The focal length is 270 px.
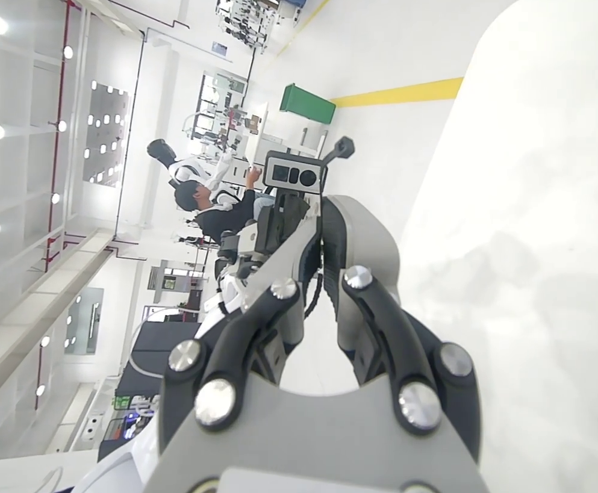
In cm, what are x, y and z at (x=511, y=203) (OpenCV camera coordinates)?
(23.1, -4.7, 26.8)

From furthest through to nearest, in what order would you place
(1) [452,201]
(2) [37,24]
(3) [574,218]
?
(2) [37,24] > (1) [452,201] > (3) [574,218]

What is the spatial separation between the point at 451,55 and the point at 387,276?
1.618 m

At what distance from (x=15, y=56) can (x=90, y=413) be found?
652.6 cm

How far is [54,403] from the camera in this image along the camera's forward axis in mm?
6415

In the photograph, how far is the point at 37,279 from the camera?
626.2cm

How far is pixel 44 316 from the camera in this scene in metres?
5.572

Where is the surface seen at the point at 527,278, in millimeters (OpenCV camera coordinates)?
(224, 30, 250)

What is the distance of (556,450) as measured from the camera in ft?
0.732

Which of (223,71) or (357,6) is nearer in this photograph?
(357,6)

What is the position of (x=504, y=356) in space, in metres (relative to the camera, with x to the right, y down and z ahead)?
(0.204, 0.106, 0.264)

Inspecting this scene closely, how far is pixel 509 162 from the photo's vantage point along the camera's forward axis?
273mm

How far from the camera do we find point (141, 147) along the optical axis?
6608mm

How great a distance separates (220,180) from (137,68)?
6.012 meters

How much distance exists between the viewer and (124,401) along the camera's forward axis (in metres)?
4.678

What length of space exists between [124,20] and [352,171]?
7142mm

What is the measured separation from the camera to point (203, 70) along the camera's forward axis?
630.0cm

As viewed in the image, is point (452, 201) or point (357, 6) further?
point (357, 6)

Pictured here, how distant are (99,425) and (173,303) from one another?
2370 mm

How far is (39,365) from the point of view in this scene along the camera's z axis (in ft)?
20.488

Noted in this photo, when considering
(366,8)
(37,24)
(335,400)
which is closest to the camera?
(335,400)

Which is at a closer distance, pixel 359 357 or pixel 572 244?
pixel 359 357

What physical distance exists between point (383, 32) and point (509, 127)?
2137 millimetres
